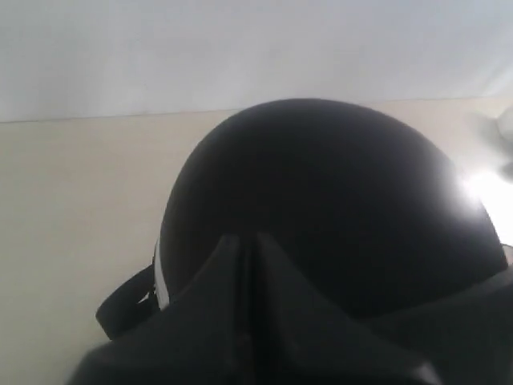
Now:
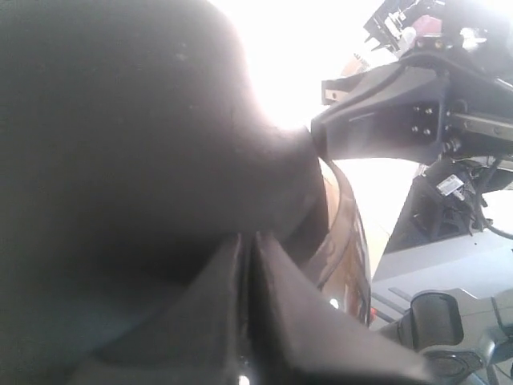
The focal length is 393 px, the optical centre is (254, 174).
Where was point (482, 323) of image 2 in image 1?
out of view
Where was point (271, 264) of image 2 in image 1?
moved
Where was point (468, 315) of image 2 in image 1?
out of view
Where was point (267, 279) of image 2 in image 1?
on the gripper
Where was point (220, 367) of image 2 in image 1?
on the gripper
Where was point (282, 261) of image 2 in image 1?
moved
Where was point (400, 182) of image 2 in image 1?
out of view
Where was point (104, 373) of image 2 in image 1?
on the gripper
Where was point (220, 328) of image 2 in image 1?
on the gripper
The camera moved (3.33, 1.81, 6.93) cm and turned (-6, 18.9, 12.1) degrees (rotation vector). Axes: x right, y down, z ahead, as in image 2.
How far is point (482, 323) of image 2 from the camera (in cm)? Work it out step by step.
Match in image 1: out of view, so can't triangulate
Depth ≈ 56.2 cm
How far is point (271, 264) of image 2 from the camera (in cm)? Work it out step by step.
Match in image 1: it moved, so can't triangulate
Depth ≈ 9.6 cm
